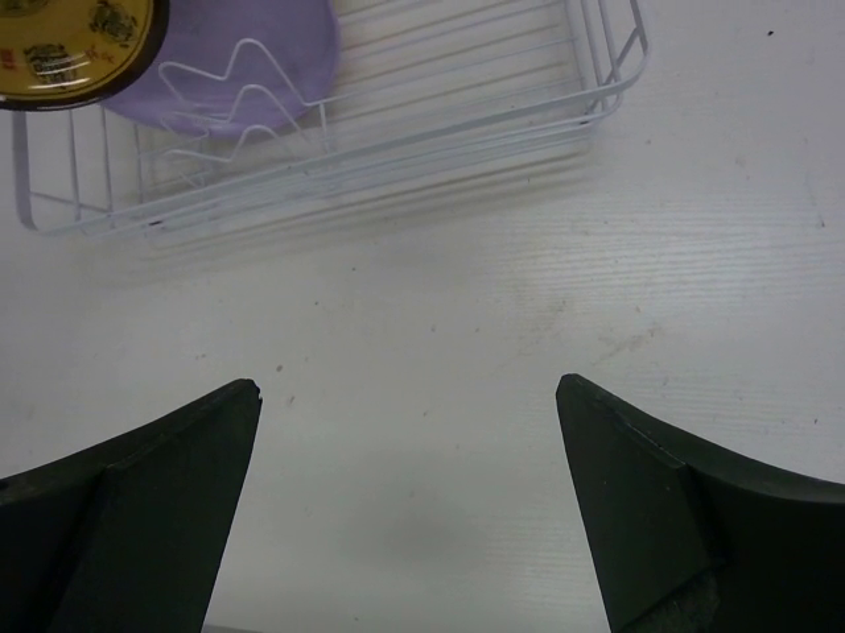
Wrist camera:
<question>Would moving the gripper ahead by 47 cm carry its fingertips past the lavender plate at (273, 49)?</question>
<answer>Yes.</answer>
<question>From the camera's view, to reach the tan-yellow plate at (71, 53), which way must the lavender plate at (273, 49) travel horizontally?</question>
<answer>Left.</answer>
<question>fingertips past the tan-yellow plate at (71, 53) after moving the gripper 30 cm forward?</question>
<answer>Yes.</answer>
